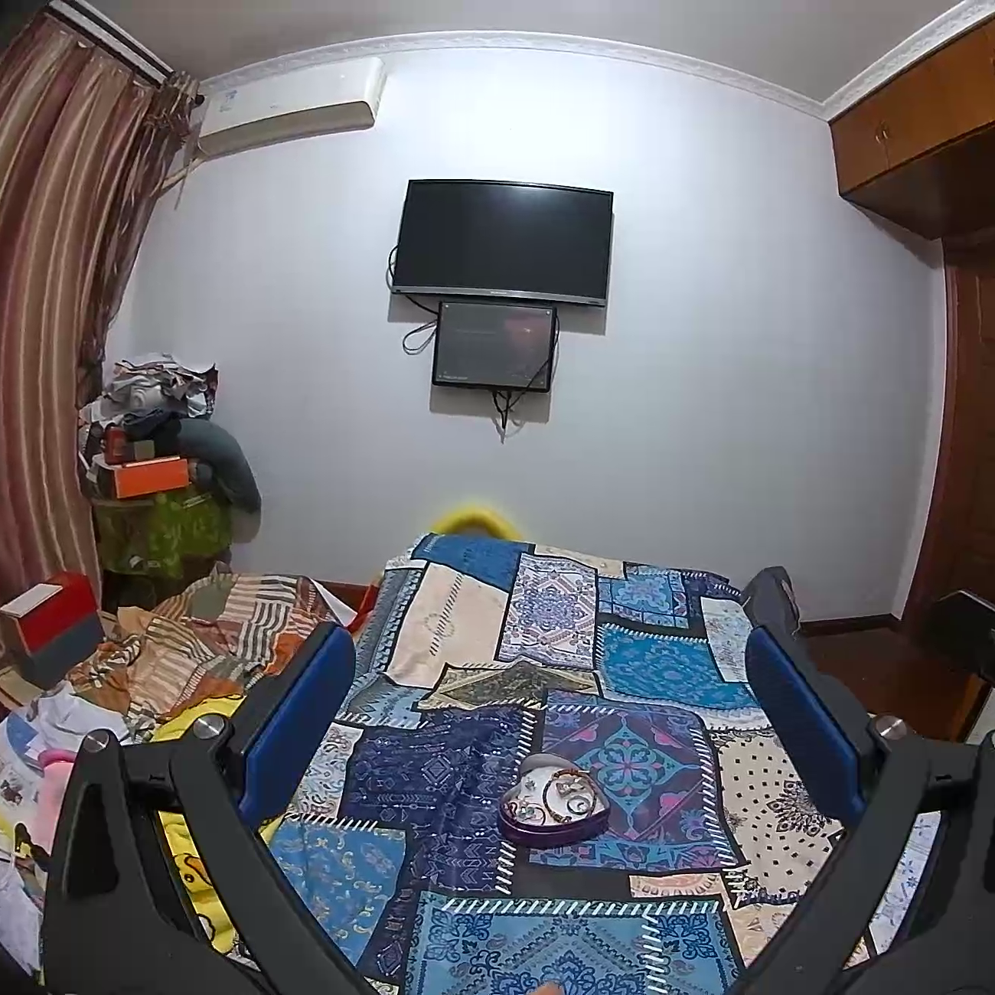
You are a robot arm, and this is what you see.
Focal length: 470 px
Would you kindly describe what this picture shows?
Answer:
A gripper is held over a bed with a patchwork cover and an open heart-shaped box of jewelry, in a bedroom with two screens on the wall, an air conditioner, striped curtains and piles of belongings.
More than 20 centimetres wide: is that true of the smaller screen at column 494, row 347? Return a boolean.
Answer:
true
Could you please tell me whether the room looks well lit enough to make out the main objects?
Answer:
Yes, the room is lit well enough to see the main objects clearly.
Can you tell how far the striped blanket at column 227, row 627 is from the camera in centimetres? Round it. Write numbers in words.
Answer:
eighty-six centimetres
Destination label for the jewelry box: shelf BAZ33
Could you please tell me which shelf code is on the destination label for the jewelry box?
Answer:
Shelf BAZ33
